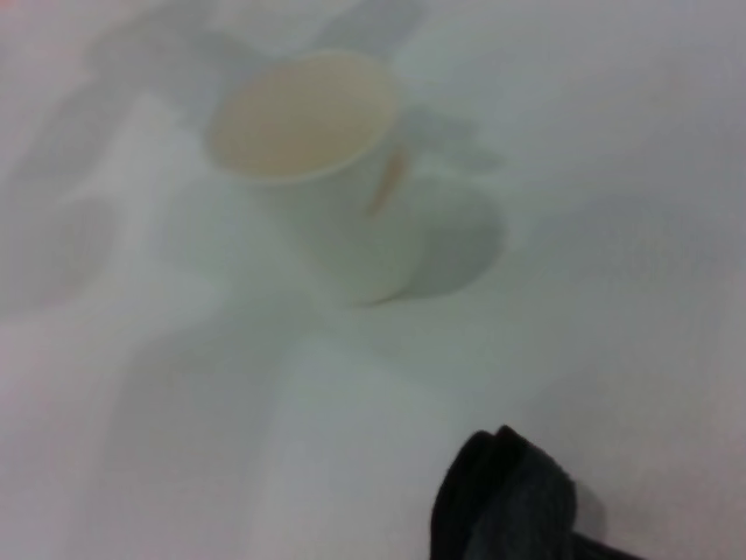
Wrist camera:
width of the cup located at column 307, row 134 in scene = 5.3 cm
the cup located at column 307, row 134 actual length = 9.5 cm
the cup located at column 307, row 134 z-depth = 26.9 cm
